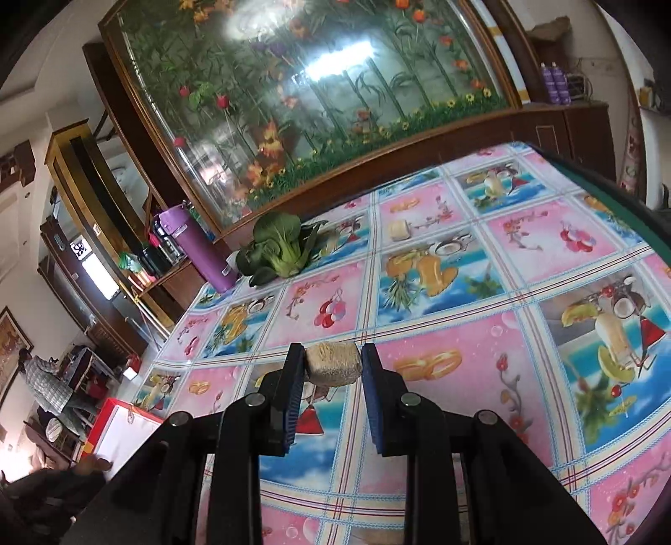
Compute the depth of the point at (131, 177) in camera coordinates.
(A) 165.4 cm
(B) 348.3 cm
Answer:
B
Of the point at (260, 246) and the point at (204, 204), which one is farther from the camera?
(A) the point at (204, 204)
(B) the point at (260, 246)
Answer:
A
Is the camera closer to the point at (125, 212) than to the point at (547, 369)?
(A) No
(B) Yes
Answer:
A
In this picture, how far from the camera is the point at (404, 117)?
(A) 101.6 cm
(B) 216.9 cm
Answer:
A
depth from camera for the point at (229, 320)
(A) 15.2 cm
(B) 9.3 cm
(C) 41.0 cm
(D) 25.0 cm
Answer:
C
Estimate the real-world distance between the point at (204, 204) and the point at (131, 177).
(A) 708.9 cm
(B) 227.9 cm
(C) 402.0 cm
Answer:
C
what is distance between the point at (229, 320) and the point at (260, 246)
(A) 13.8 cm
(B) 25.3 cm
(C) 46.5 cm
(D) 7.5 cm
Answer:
A
